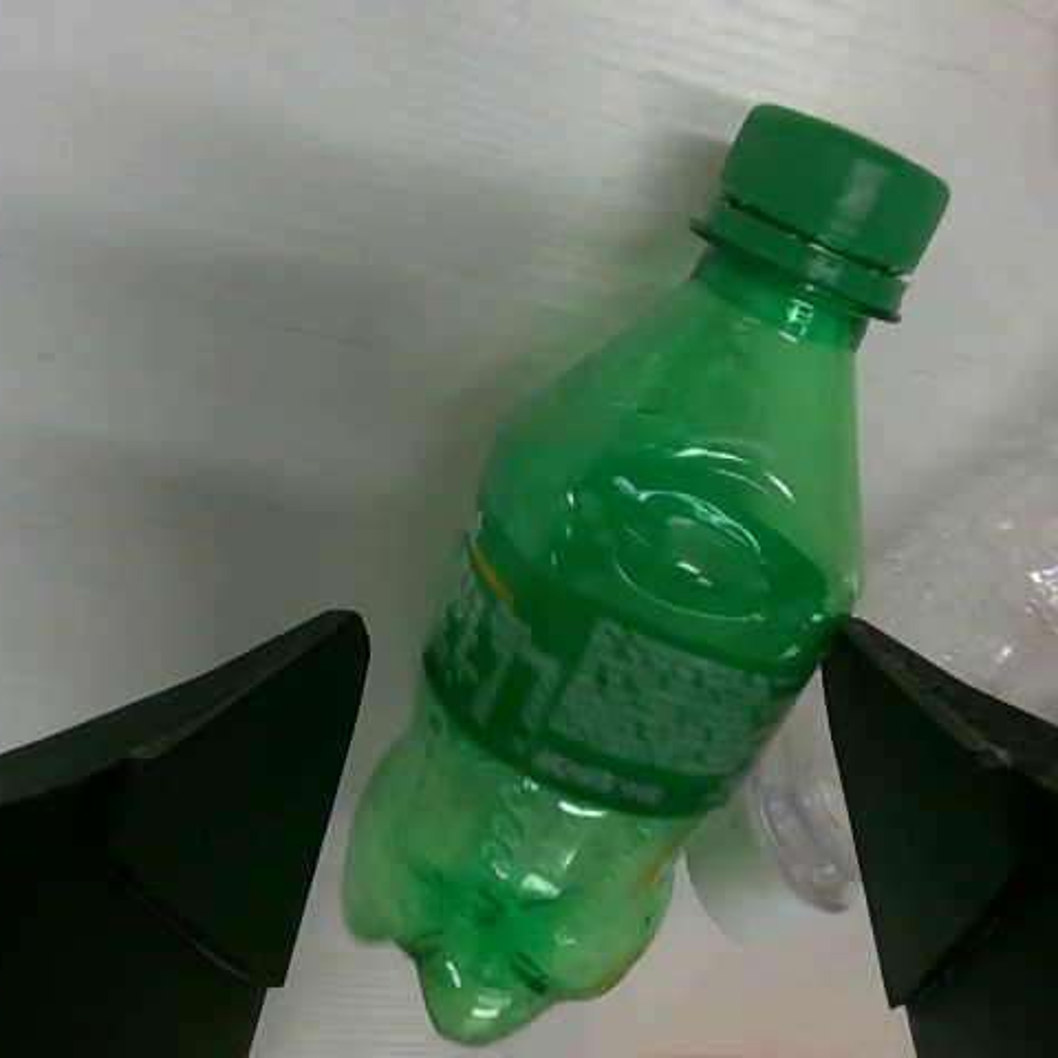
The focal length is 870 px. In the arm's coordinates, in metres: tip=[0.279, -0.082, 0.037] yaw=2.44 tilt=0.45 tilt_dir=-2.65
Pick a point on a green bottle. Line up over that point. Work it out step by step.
Green bottle: at (653, 585)
Where the gripper would land: (589, 634)
Offset right in the image ≈ 0.005 m
Offset up in the image ≈ 0.025 m
Image right, in the arm's axes = (cos(yaw), sin(yaw)) = (cos(2.44), sin(2.44)) = (-0.764, 0.645)
Image up, in the arm's axes = (-sin(yaw), cos(yaw)) = (-0.645, -0.764)
Move = offset right × image right + offset up × image up = 0.005 × (-0.764, 0.645) + 0.025 × (-0.645, -0.764) = (-0.020, -0.016) m
Goal = tip + move = (0.279, -0.082) + (-0.020, -0.016) = (0.259, -0.098) m
Length of the move = √((-0.020)² + (-0.016)²) = 0.026 m
Lined up before the move (within 0.02 m)? 0.026 ≥ 0.02, so no
